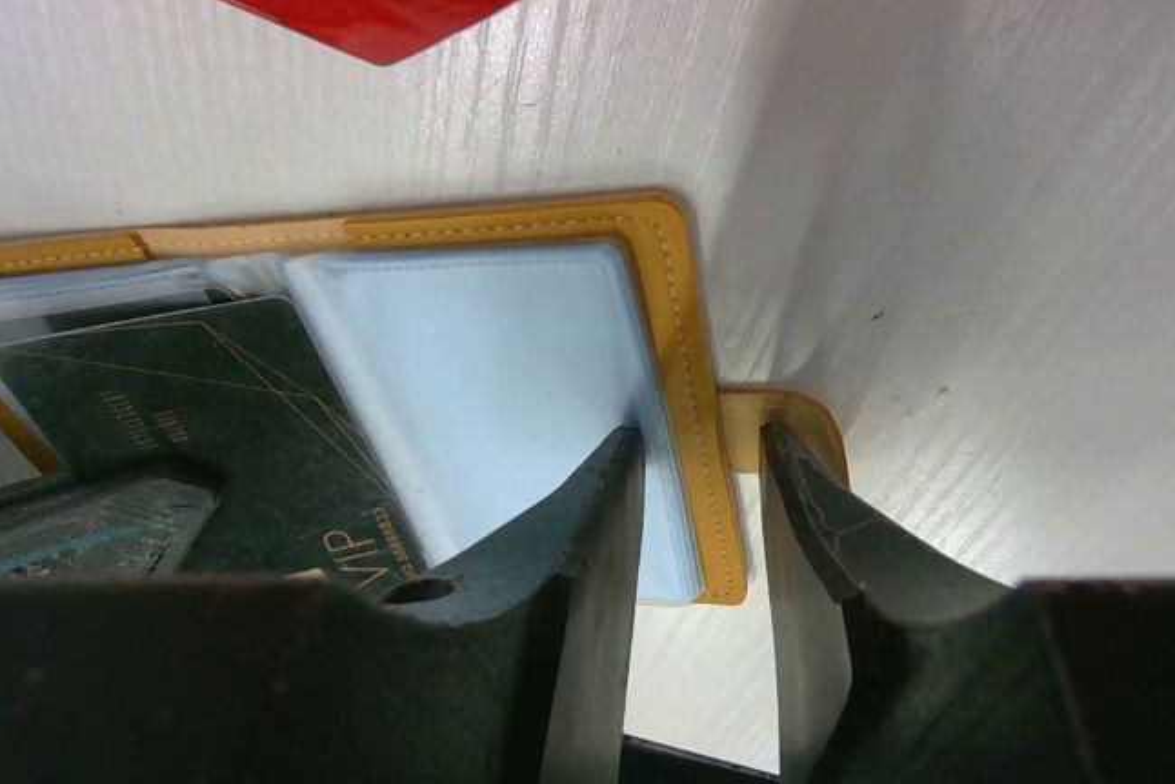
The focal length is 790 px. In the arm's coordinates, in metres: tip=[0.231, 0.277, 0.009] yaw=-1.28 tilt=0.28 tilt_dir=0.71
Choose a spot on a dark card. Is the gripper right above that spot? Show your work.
Dark card: at (199, 384)
Spot straight below the gripper: (702, 422)
Error right in the picture ≈ -0.100 m
Error up in the picture ≈ 0.006 m
Picture right, in the arm's axes = (cos(yaw), sin(yaw)) = (cos(-1.28), sin(-1.28)) = (0.287, -0.958)
Picture up, in the arm's axes = (-sin(yaw), cos(yaw)) = (0.958, 0.287)
Move = error right · picture right + error up · picture up = -0.100 · (0.287, -0.958) + 0.006 · (0.958, 0.287) = (-0.023, 0.098) m
Goal = tip + move = (0.231, 0.277) + (-0.023, 0.098) = (0.208, 0.375) m
Distance to move = √((-0.023)² + 0.098²) = 0.101 m
Lined up (within 0.02 m)? 0.101 ≥ 0.02, so no
